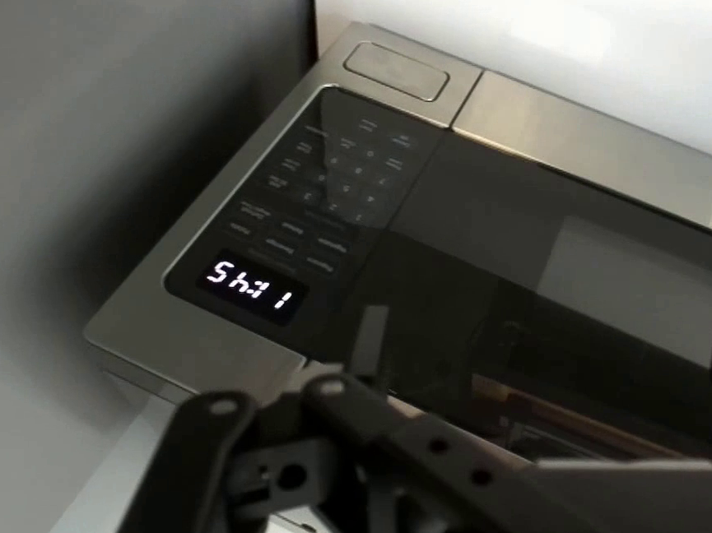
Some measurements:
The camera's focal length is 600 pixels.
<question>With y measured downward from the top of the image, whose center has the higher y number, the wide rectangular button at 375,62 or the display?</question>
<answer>the display</answer>
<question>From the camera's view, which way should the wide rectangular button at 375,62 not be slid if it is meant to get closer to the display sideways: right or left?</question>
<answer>right</answer>
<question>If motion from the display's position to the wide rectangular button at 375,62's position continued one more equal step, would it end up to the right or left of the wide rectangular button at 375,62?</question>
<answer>right</answer>
